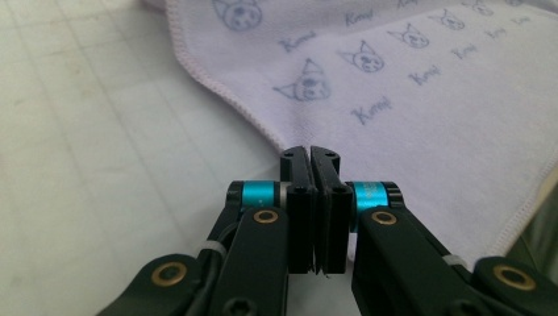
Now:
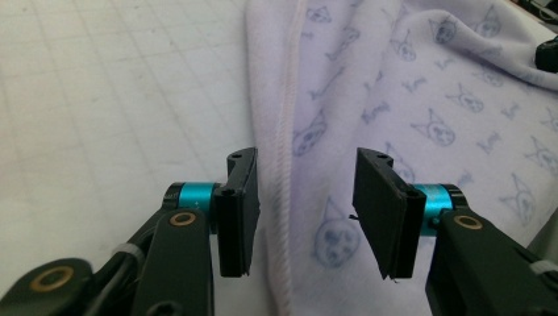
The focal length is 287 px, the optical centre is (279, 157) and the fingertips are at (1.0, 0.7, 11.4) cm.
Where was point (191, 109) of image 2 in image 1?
[137, 106]
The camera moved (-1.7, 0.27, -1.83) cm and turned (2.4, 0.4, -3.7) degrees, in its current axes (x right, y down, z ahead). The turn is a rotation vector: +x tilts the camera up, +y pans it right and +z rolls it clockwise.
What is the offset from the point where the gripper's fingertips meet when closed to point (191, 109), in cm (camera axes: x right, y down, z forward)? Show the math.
Match in image 1: (137, 106)
Lens distortion: small
With the camera's turn undone = (137, 106) rotated by (-2.4, -0.4, 3.7) degrees = (139, 109)
Disparity in x = 139 - 191 = -52 px
Pixels from centre = 139 - 279 = -140 px
Depth = (focal length · move right - pixels from centre · move ahead) / disparity = (287 · (-1.7) - (-140) · (-1.83)) / (-52) = (-487.9 - 256.2) / (-52) = -744.1 / (-52) = 14.3 cm
Right of the camera = (x - centre x) · depth / focal length = (191 - 279) · 14.3 / 287 = -4.4 cm
Down from the camera = (y - centre y) · depth / focal length = (109 - 157) · 14.3 / 287 = -2.4 cm
From the fingertips = (right, down, depth) - fingertips = (-4.4, -2.4, 14.3) - (1.0, 0.7, 11.4) = (-5.4, -3.1, 2.9) cm
Would closing now pinch that exact spot? no
